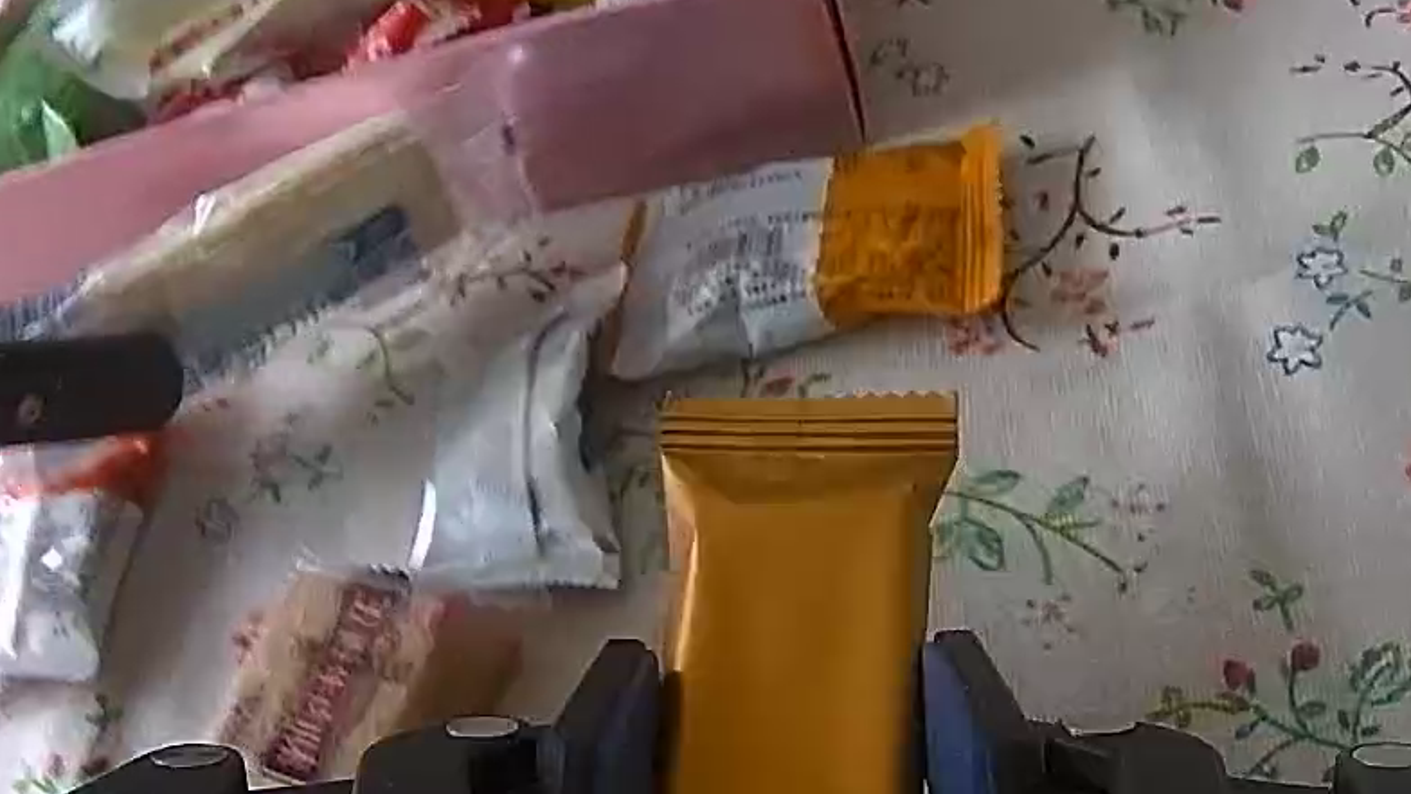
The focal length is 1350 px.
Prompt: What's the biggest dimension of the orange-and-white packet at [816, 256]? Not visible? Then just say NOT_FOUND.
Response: 6.7 centimeters

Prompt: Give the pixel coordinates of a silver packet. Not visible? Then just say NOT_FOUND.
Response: [510, 472]

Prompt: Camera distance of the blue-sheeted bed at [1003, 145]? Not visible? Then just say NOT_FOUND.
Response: NOT_FOUND

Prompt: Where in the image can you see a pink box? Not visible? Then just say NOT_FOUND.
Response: [672, 94]

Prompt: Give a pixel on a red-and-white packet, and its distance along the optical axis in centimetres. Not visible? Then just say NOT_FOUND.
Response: [51, 562], 22.2 centimeters

